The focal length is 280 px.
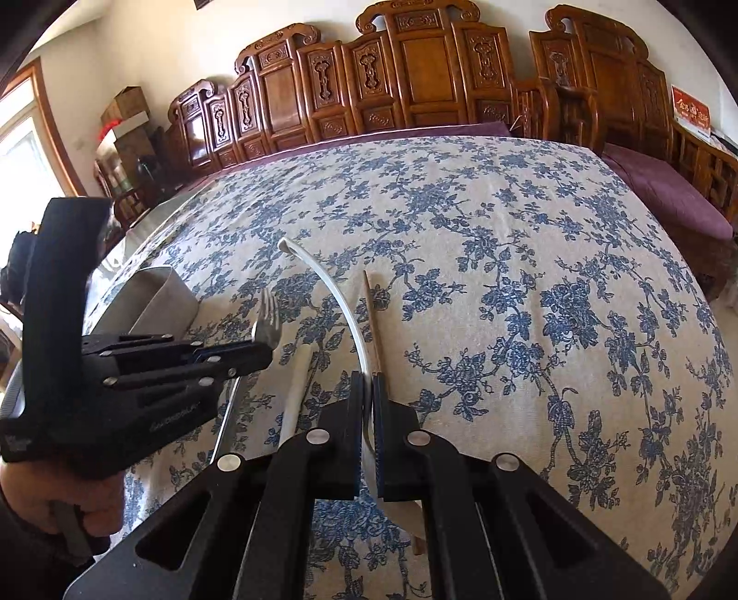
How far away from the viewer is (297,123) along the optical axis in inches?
44.58

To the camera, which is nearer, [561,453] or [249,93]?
[561,453]

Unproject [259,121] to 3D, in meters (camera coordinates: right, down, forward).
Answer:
(-0.566, -0.995, 1.168)

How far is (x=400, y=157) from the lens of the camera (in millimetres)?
433

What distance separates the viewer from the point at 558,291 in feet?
0.606

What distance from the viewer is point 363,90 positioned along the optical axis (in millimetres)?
953

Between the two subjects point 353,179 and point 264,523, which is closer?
point 264,523

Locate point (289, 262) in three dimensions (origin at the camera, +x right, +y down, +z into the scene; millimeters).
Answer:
(-80, -50, 282)

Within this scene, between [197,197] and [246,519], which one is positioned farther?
[197,197]

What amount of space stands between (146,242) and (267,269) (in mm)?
517

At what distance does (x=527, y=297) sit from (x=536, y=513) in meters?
0.170

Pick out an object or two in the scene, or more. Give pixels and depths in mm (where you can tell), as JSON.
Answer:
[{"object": "curved white ceramic spoon", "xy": [337, 296]}, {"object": "blue-flowered tablecloth", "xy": [508, 259], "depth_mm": 219}]

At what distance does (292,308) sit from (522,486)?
8.43 inches

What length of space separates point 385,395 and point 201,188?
87.3cm

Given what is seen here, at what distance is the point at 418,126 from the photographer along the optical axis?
988 mm

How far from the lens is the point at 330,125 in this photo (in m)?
1.096

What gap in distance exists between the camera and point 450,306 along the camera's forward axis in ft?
0.657

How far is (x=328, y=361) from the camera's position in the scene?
192 millimetres
